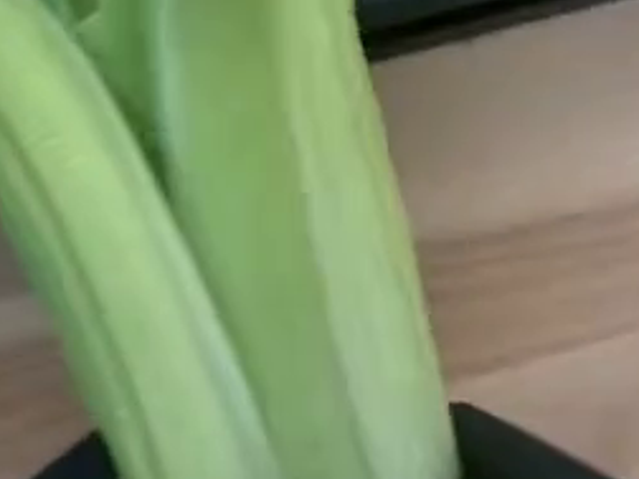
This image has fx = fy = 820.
Under 0.16 metres from the camera, the spot at pixel (196, 209)? Format: JSON
Answer:
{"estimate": true}
Camera-to-spot at pixel (199, 84) range (m)? Round it. Format: JSON
Answer:
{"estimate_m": 0.11}
Calculate the distance from the spot at pixel (125, 49) to the spot at pixel (335, 475). In m, please. Round it. Format: JSON
Answer:
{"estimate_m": 0.06}
Checking: how far is the spot at pixel (125, 49) from my camera right now (m)? Round it. Format: JSON
Answer:
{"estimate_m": 0.11}
Judge whether the spot at pixel (36, 29) lies more than 0.2 metres away from the camera. Format: JSON
Answer:
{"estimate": false}
